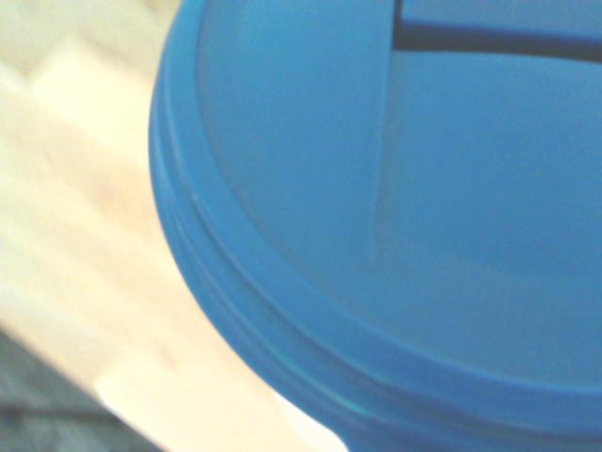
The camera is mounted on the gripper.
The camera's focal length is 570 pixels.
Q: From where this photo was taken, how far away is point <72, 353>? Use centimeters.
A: Maybe 37.2 cm.
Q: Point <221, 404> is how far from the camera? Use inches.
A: I'd estimate 14.2 in.
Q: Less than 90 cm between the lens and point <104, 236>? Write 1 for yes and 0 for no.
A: 1
